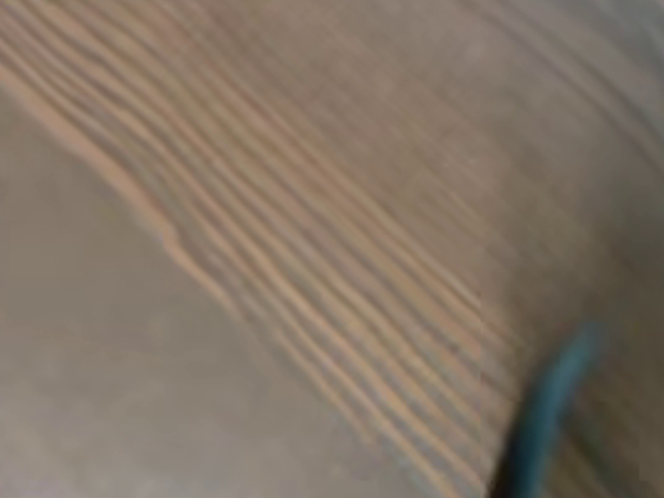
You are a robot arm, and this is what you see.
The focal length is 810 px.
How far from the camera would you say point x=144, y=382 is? 345 millimeters.
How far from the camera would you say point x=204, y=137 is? 386 millimeters.
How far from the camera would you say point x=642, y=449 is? 332 millimeters.
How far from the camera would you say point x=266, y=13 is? 410 millimeters.
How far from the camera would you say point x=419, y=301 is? 357 millimeters.
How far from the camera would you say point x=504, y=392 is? 342 millimeters.
